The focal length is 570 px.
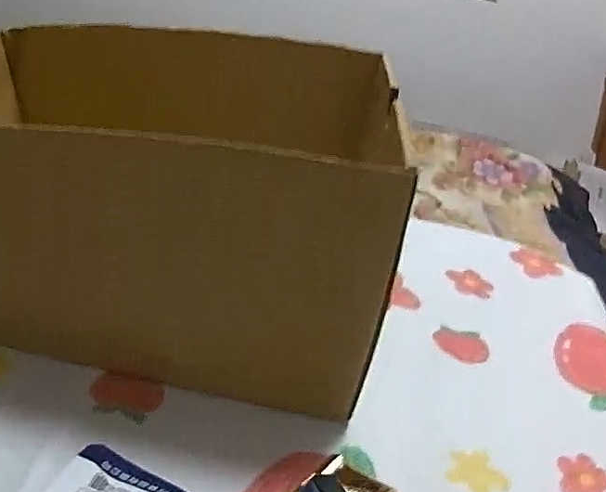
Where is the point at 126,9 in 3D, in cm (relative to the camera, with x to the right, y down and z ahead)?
(-61.9, -93.1, 200.3)

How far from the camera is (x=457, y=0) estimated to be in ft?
6.37

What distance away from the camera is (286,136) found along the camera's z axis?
42.5 centimetres

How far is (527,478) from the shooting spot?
241mm

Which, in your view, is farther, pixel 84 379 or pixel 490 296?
pixel 490 296

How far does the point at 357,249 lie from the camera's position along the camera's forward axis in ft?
0.68

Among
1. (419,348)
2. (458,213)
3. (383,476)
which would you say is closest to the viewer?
(383,476)

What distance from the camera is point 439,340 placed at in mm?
319

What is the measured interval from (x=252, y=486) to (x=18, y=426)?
106mm

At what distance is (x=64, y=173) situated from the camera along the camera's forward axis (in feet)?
0.66

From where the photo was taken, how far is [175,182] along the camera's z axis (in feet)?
0.65

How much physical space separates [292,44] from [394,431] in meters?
0.27

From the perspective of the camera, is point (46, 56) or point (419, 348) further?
point (46, 56)

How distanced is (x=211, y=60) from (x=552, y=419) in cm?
32.5

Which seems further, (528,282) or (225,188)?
(528,282)

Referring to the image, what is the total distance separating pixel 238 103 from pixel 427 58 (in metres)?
1.83

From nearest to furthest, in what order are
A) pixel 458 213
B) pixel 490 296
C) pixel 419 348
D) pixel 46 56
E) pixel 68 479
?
1. pixel 68 479
2. pixel 419 348
3. pixel 490 296
4. pixel 46 56
5. pixel 458 213

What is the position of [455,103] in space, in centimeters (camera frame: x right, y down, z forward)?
(61.4, -55.6, 214.3)

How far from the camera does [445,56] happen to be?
205.2 cm

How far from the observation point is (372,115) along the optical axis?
0.38 metres

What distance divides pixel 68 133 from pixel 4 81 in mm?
280

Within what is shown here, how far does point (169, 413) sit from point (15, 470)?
73 mm

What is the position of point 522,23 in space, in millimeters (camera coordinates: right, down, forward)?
(877, -843, 1953)
